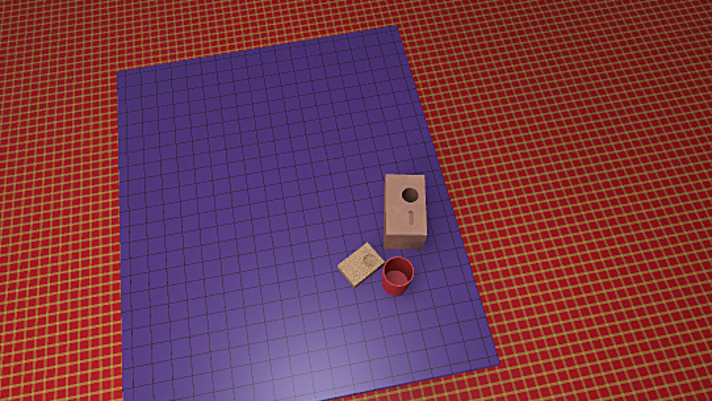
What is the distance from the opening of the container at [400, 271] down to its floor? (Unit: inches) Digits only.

2.6

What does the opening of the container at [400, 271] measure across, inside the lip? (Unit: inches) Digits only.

1.9

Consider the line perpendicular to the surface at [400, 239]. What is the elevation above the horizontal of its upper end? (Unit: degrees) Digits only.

2

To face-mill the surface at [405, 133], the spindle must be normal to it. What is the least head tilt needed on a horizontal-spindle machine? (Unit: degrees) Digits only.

90

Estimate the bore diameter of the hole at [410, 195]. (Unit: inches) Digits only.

1.1

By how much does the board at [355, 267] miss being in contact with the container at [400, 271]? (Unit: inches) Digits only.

0.5

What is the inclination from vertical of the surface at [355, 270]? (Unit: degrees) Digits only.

89

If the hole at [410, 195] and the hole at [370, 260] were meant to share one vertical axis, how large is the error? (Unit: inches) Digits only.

4.8

